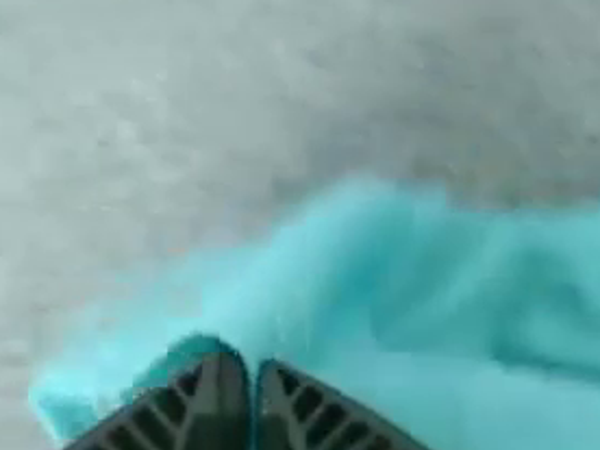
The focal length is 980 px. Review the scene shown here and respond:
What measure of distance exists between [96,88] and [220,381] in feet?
0.861

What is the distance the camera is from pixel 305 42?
14.04 inches

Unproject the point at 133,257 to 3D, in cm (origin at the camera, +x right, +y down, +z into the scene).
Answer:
(-5.9, 1.2, 34.8)

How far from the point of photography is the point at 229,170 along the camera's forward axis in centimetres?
35.0

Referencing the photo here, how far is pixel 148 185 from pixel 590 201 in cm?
15.4

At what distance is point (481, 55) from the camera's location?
341 mm

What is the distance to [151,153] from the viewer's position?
0.358 m

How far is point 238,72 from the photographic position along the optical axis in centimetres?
35.9

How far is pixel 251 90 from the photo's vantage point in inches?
14.03

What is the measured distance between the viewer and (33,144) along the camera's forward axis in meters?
0.369

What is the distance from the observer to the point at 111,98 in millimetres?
367

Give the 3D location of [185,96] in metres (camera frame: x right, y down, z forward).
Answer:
(-0.042, -0.047, 0.361)

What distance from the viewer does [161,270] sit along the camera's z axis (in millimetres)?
345

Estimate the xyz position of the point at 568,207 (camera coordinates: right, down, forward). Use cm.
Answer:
(8.8, -0.6, 32.1)

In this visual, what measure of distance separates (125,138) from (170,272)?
0.055 meters
